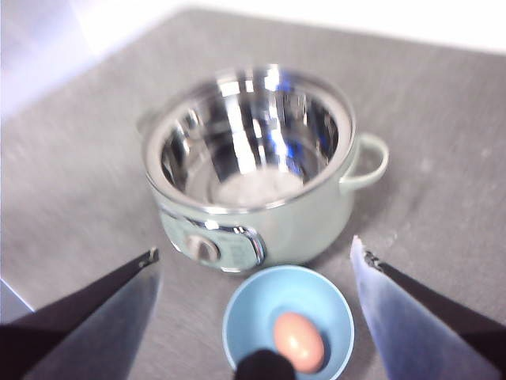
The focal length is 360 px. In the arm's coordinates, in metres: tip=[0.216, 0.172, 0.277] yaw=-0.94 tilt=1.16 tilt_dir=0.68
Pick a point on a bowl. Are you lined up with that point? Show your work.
Bowl: pixel (253, 317)
Going straight down, the gripper lands at: (275, 366)
Gap right in the picture ≈ -0.027 m
Gap up in the picture ≈ 0.092 m
Picture right, in the arm's axes = (cos(yaw), sin(yaw)) = (cos(-0.94), sin(-0.94)) = (0.590, -0.808)
Picture up, in the arm's axes = (-sin(yaw), cos(yaw)) = (0.808, 0.590)
Move = gap right × picture right + gap up × picture up = -0.027 × (0.590, -0.808) + 0.092 × (0.808, 0.590) = (0.058, 0.076) m
New position = tip + move = (0.216, 0.172) + (0.058, 0.076) = (0.274, 0.248) m
Distance to move = √(0.058² + 0.076²) = 0.096 m
Lined up (within 0.02 m)? 0.096 ≥ 0.02, so no
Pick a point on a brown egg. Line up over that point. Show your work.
Brown egg: pixel (300, 341)
Going straight down, the gripper lands at: (275, 366)
Gap right in the picture ≈ 0.018 m
Gap up in the picture ≈ 0.061 m
Picture right, in the arm's axes = (cos(yaw), sin(yaw)) = (cos(-0.94), sin(-0.94)) = (0.590, -0.808)
Picture up, in the arm's axes = (-sin(yaw), cos(yaw)) = (0.808, 0.590)
Move = gap right × picture right + gap up × picture up = 0.018 × (0.590, -0.808) + 0.061 × (0.808, 0.590) = (0.060, 0.021) m
New position = tip + move = (0.216, 0.172) + (0.060, 0.021) = (0.276, 0.193) m
Distance to move = √(0.060² + 0.021²) = 0.064 m
Lined up to begin with (within 0.02 m)? 0.064 ≥ 0.02, so no
